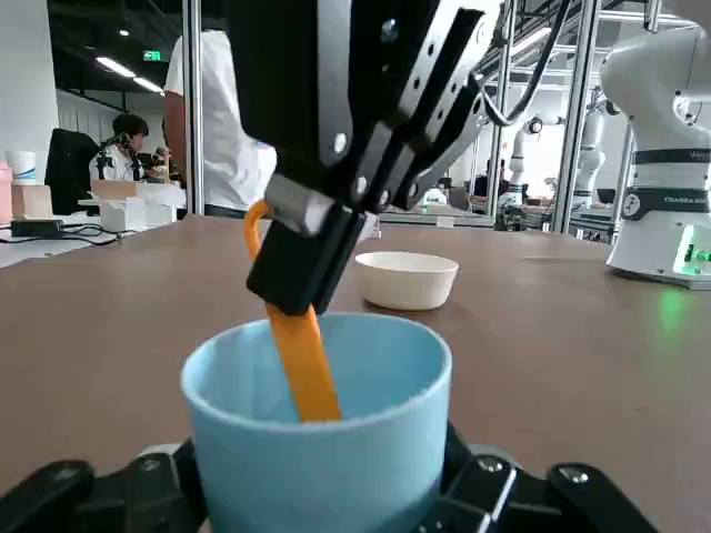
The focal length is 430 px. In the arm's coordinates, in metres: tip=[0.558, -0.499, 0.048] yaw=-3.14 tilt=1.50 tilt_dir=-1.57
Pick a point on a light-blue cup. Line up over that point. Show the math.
Light-blue cup: at (321, 443)
Going straight down, the gripper lands at: (334, 412)
Gap right in the picture ~ 0.002 m
Gap up in the picture ~ -0.066 m
Picture right, in the arm's axes = (cos(yaw), sin(yaw)) = (cos(-3.14), sin(-3.14)) = (-1.000, -0.002)
Picture up, in the arm's axes = (-sin(yaw), cos(yaw)) = (0.002, -1.000)
Move = gap right * picture right + gap up * picture up = 0.002 * (-1.000, -0.002) + (-0.066) * (0.002, -1.000) = (-0.002, 0.066) m
Goal = tip + move = (0.558, -0.499) + (-0.002, 0.066) = (0.556, -0.433) m
Length of the move = sqrt((-0.002)**2 + 0.066**2) = 0.066 m
Lined up before moving (within 0.02 m)? 0.066 >= 0.02, so no
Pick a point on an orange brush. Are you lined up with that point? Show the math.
Orange brush: at (301, 360)
Going straight down, the gripper lands at: (334, 412)
Gap right in the picture ~ -0.010 m
Gap up in the picture ~ -0.013 m (measured parallel to the ground, though from here the point appears above the landing spot)
Picture right, in the arm's axes = (cos(yaw), sin(yaw)) = (cos(-3.14), sin(-3.14)) = (-1.000, -0.002)
Picture up, in the arm's axes = (-sin(yaw), cos(yaw)) = (0.002, -1.000)
Move = gap right * picture right + gap up * picture up = -0.010 * (-1.000, -0.002) + (-0.013) * (0.002, -1.000) = (0.010, 0.013) m
Goal = tip + move = (0.558, -0.499) + (0.010, 0.013) = (0.568, -0.486) m
Length of the move = sqrt(0.010**2 + 0.013**2) = 0.016 m
Lined up (within 0.02 m)? 0.016 < 0.02, so yes
